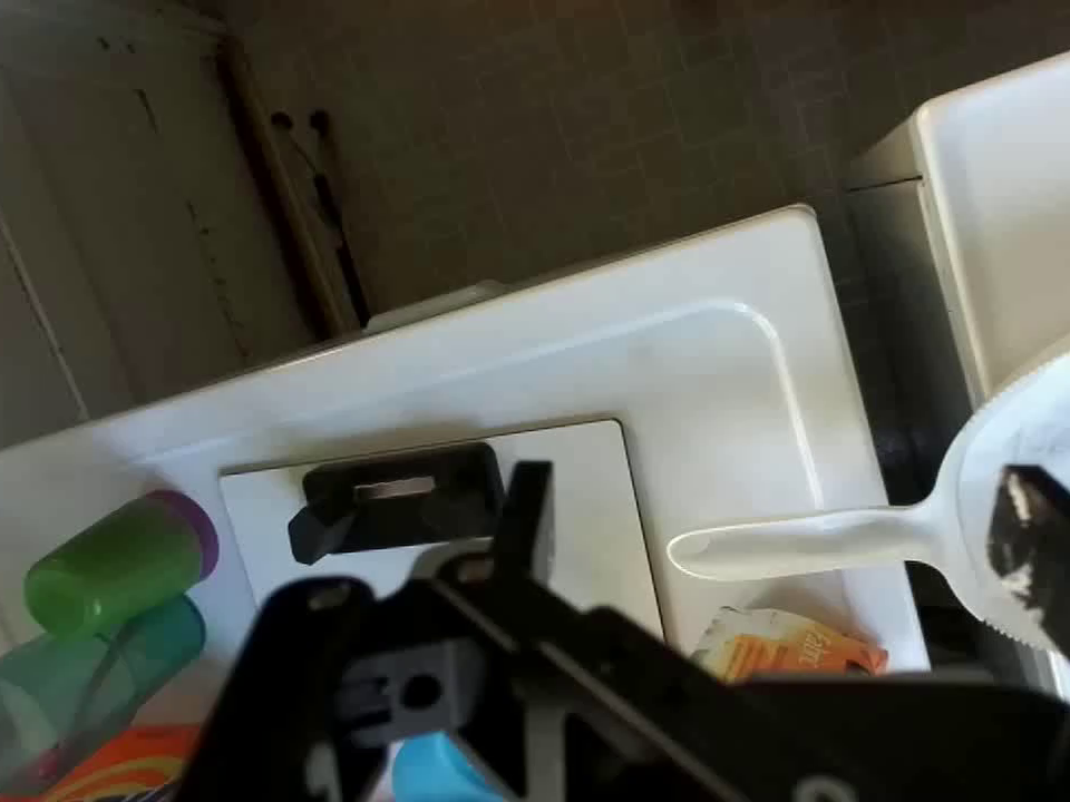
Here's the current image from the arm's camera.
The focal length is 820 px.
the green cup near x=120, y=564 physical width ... 70 mm.
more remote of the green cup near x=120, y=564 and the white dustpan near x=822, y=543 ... The green cup.
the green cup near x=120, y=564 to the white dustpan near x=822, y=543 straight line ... 455 mm.
